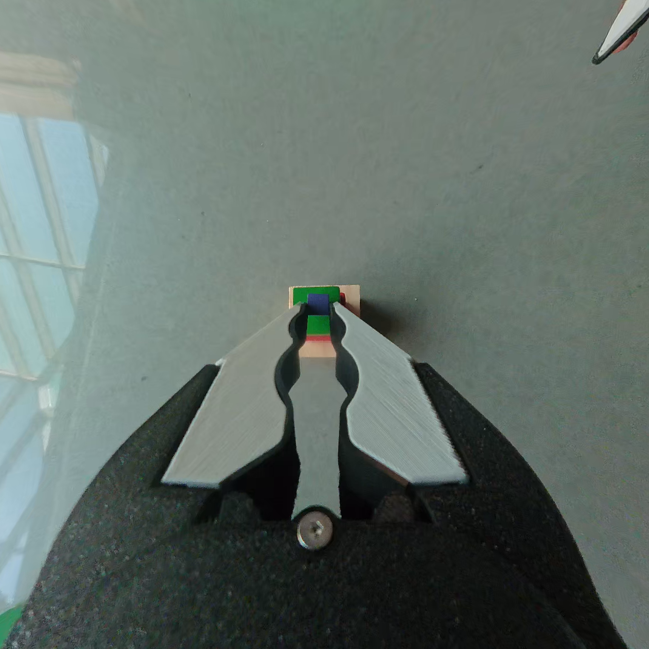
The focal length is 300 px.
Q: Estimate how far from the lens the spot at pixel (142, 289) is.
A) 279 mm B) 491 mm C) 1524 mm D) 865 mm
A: A) 279 mm
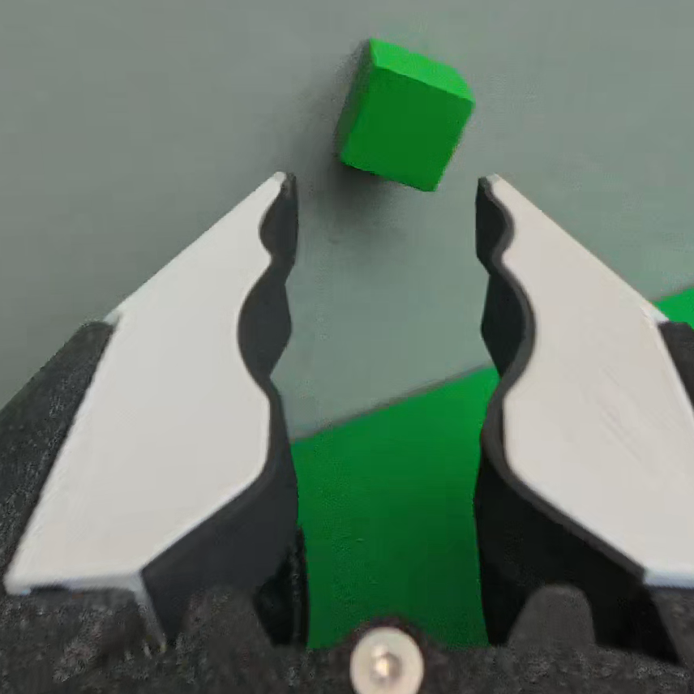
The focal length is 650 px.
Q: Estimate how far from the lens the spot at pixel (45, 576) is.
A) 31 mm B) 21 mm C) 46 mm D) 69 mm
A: D) 69 mm
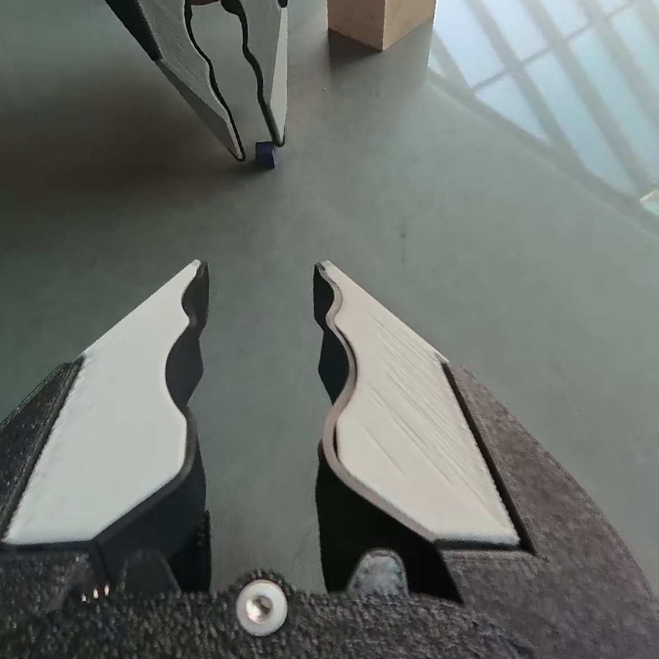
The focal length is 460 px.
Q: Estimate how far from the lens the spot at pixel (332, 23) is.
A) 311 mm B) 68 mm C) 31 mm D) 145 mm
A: A) 311 mm
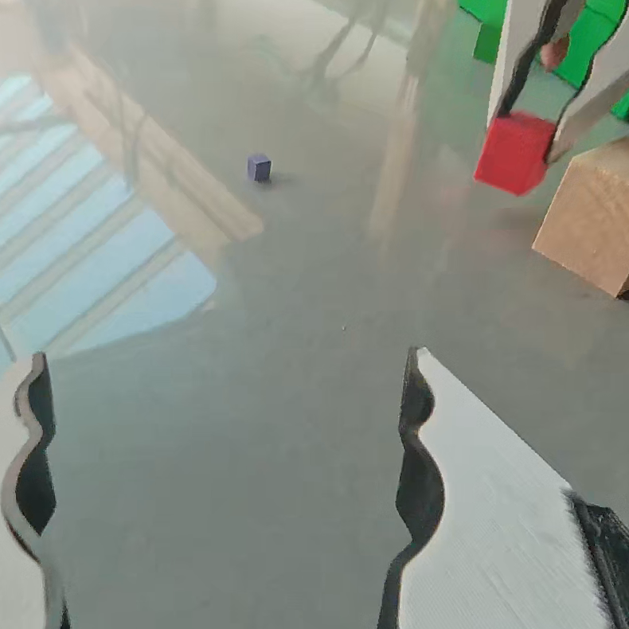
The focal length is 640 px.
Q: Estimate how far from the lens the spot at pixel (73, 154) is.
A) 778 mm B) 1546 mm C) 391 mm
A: C) 391 mm
